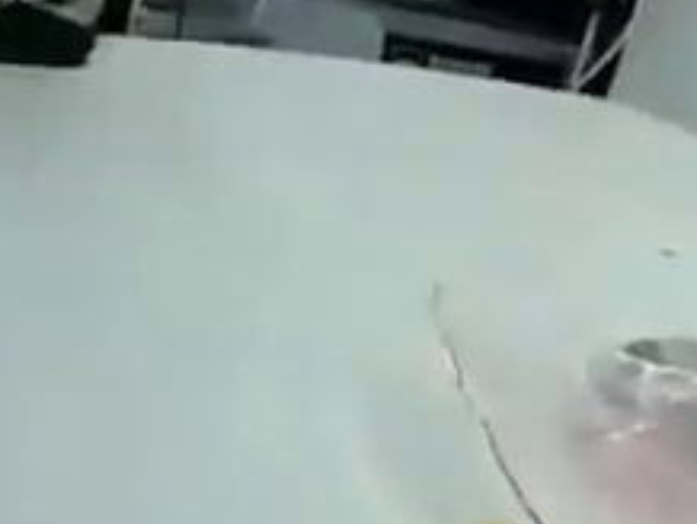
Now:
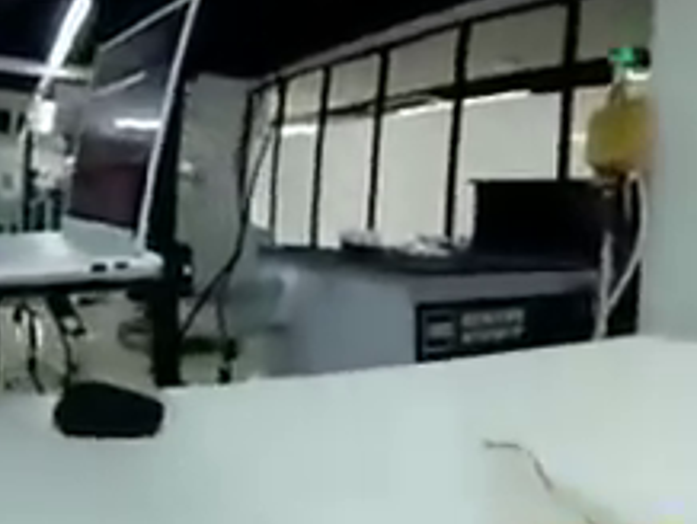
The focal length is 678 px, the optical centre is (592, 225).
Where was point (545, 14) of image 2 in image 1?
out of view
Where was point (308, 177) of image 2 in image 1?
out of view
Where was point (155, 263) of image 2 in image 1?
out of view
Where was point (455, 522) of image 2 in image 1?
[386, 197]
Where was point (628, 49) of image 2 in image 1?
out of view
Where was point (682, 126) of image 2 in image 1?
out of view
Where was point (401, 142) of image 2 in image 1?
out of view
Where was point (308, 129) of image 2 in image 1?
out of view
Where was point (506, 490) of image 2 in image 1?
[451, 182]
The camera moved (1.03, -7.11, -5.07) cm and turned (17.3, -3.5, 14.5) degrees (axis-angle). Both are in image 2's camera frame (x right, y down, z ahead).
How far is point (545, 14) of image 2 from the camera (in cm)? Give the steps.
In image 1: out of view, so can't triangulate
Depth by eye ≈ 410.9 cm
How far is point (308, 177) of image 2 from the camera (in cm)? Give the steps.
In image 1: out of view, so can't triangulate
Depth by eye ≈ 529.3 cm
